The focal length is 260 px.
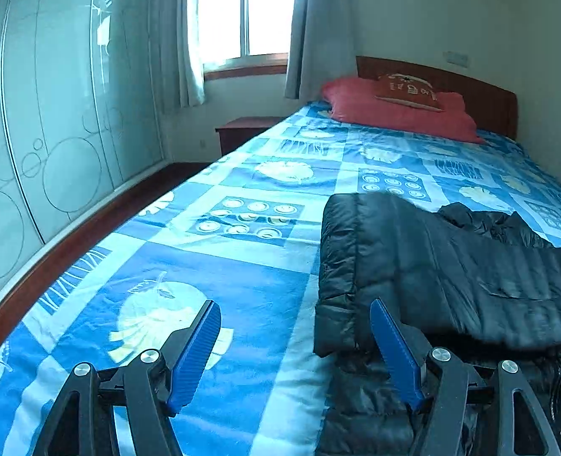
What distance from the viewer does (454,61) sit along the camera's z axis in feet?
3.60

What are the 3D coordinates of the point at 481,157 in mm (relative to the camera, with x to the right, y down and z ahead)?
(809, -302, 784)

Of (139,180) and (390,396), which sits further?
(139,180)

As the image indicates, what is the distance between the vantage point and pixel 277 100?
1.64 metres

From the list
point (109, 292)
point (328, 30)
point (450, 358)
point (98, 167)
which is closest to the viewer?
point (450, 358)

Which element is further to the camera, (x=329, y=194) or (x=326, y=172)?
(x=326, y=172)

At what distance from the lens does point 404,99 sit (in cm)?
107.0

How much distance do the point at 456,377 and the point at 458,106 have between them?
1.57 m

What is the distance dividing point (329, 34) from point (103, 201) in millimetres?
1954

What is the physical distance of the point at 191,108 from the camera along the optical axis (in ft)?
6.13

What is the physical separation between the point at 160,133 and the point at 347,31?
176.1cm

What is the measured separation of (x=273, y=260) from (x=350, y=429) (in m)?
0.22

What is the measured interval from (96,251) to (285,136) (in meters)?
0.74

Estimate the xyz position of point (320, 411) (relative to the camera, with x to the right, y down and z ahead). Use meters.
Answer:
(0.030, 0.148, 0.167)

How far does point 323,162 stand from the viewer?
2.169ft

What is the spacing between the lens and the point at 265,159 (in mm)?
689

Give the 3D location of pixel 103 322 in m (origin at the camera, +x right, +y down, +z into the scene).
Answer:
(-0.203, 0.103, 0.226)

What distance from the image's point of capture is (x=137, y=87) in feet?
5.40

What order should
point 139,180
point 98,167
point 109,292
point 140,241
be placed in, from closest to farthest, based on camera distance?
point 109,292 < point 140,241 < point 98,167 < point 139,180

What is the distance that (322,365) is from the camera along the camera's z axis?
7.99 inches

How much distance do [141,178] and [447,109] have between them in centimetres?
229.1

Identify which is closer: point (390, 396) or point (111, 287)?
point (390, 396)

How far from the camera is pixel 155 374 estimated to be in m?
0.06
